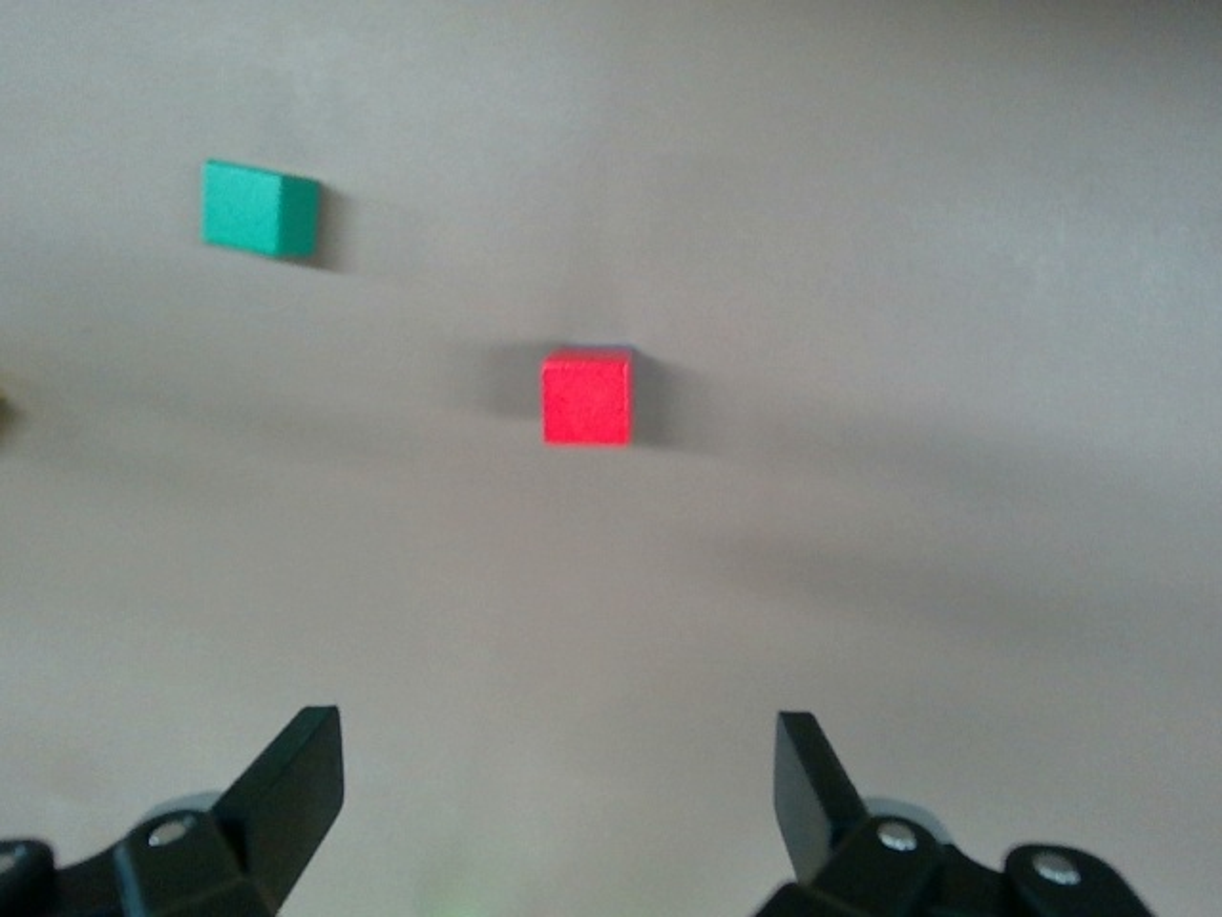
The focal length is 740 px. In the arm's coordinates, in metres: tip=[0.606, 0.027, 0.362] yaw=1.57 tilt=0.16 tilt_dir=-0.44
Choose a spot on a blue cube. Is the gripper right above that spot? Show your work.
Blue cube: pixel (260, 211)
Going straight down, the gripper lands at: (624, 443)
Error right in the picture ~ -0.220 m
Error up in the picture ~ 0.135 m
Picture right, in the arm's axes = (cos(yaw), sin(yaw)) = (cos(1.57), sin(1.57)) = (0.001, 1.000)
Picture up, in the arm's axes = (-sin(yaw), cos(yaw)) = (-1.000, 0.001)
Move = error right * picture right + error up * picture up = -0.220 * (0.001, 1.000) + 0.135 * (-1.000, 0.001) = (-0.135, -0.220) m
New position = tip + move = (0.606, 0.027) + (-0.135, -0.220) = (0.471, -0.193) m
Length of the move = sqrt((-0.135)**2 + (-0.220)**2) = 0.258 m
Lined up (within 0.02 m)? 0.258 >= 0.02, so no
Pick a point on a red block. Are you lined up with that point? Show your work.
Red block: pixel (587, 381)
Going straight down, the gripper lands at: (624, 443)
Error right in the picture ~ -0.021 m
Error up in the picture ~ 0.037 m
Picture right, in the arm's axes = (cos(yaw), sin(yaw)) = (cos(1.57), sin(1.57)) = (0.001, 1.000)
Picture up, in the arm's axes = (-sin(yaw), cos(yaw)) = (-1.000, 0.001)
Move = error right * picture right + error up * picture up = -0.021 * (0.001, 1.000) + 0.037 * (-1.000, 0.001) = (-0.037, -0.021) m
New position = tip + move = (0.606, 0.027) + (-0.037, -0.021) = (0.569, 0.006) m
Length of the move = sqrt((-0.037)**2 + (-0.021)**2) = 0.043 m
Lined up (within 0.02 m)? 0.043 >= 0.02, so no
